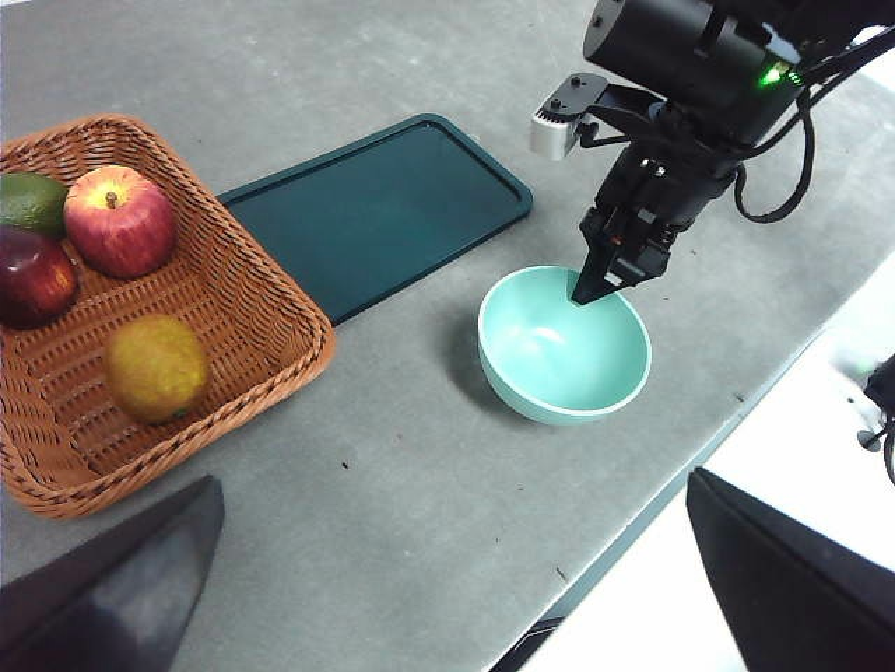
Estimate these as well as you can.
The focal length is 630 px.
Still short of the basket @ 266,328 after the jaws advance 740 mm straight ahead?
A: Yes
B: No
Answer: B
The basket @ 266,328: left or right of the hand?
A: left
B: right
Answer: A
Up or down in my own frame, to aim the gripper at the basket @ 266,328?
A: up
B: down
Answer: B
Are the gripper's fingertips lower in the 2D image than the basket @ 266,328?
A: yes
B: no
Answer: A
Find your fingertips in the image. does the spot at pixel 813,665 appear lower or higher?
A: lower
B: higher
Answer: A
